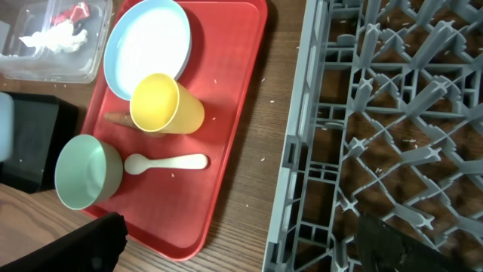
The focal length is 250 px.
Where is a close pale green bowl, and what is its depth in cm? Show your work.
Location: (89, 162)
Opposite edges: (69, 208), (103, 142)
Size in the image = sqrt((103 - 69)**2 + (208 - 142)**2) = 74 px
Real size ~ 12.0 cm
Distance from the camera = focal length * real size / size in the image = 250 * 12.0 / 74 = 40.5 cm
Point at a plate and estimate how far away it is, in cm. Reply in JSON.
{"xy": [148, 47], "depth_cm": 42.9}
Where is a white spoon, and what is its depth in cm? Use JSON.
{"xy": [138, 163], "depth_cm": 39.0}
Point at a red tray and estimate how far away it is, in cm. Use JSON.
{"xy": [164, 203], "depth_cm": 37.3}
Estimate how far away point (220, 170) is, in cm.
33.3
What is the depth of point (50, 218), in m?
0.468
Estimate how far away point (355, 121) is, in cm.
28.9
